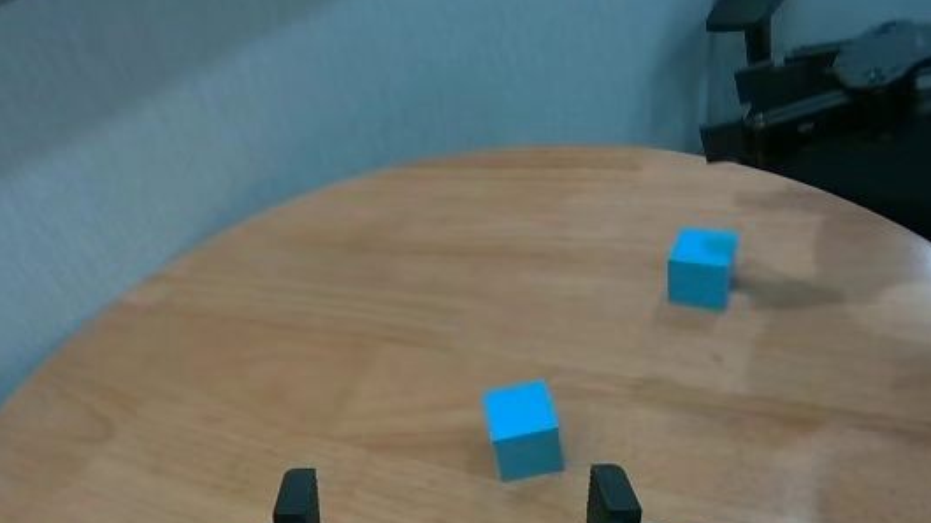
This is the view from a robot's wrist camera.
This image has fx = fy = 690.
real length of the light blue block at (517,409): 4.1 cm.
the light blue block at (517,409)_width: 2.9 cm.
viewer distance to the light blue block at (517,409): 31.1 cm.
